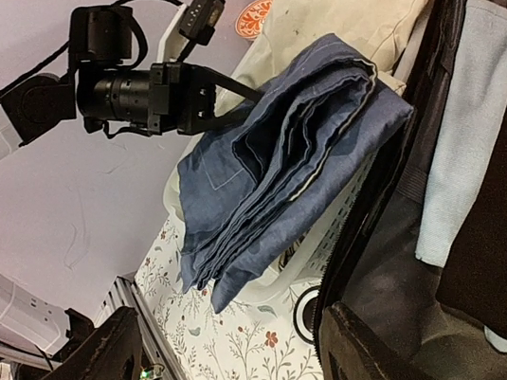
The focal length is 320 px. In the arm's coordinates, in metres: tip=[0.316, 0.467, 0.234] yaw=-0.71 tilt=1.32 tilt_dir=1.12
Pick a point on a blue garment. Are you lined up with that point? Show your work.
Blue garment: at (322, 115)
Spot straight below the gripper: (405, 345)
Offset right in the picture ≈ 0.031 m (measured parallel to the ground, though from here the point appears left of the landing spot)
Offset up in the picture ≈ 0.116 m
Picture right, in the arm's axes = (cos(yaw), sin(yaw)) = (cos(-0.71), sin(-0.71)) = (0.758, -0.652)
Picture up, in the arm's axes = (-sin(yaw), cos(yaw)) = (0.652, 0.758)
Move = offset right × picture right + offset up × picture up = 0.031 × (0.758, -0.652) + 0.116 × (0.652, 0.758) = (0.099, 0.068) m
New position = tip + move = (0.316, 0.467) + (0.099, 0.068) = (0.415, 0.535) m
Distance to move = √(0.099² + 0.068²) = 0.120 m
Lined up (within 0.02 m)? 0.120 ≥ 0.02, so no
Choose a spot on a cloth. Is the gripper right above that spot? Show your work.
Cloth: at (478, 96)
Spot straight below the gripper: (405, 345)
Offset right in the picture ≈ 0.135 m
Offset up in the picture ≈ 0.150 m
Picture right, in the arm's axes = (cos(yaw), sin(yaw)) = (cos(-0.71), sin(-0.71)) = (0.758, -0.652)
Picture up, in the arm's axes = (-sin(yaw), cos(yaw)) = (0.652, 0.758)
Move = offset right × picture right + offset up × picture up = 0.135 × (0.758, -0.652) + 0.150 × (0.652, 0.758) = (0.200, 0.026) m
New position = tip + move = (0.316, 0.467) + (0.200, 0.026) = (0.516, 0.493) m
Distance to move = √(0.200² + 0.026²) = 0.202 m
Lined up (within 0.02 m)? 0.202 ≥ 0.02, so no
